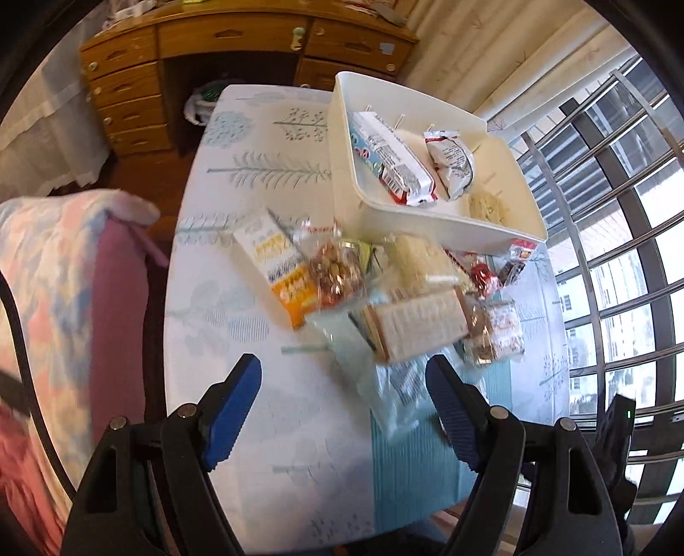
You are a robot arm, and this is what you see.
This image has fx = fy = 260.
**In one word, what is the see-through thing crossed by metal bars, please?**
window

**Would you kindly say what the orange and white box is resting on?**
The orange and white box is on the table covered with a leaf-print cloth.

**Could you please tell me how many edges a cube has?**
12 edges

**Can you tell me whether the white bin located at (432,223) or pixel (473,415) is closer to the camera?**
pixel (473,415)

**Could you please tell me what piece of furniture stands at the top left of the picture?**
a wooden desk with drawers

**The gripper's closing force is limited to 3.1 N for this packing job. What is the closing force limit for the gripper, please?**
3.1 N

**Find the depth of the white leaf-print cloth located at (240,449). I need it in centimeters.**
20.0 centimetres

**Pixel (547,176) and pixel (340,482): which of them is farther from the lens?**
pixel (547,176)

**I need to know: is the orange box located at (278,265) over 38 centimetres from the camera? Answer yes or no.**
no

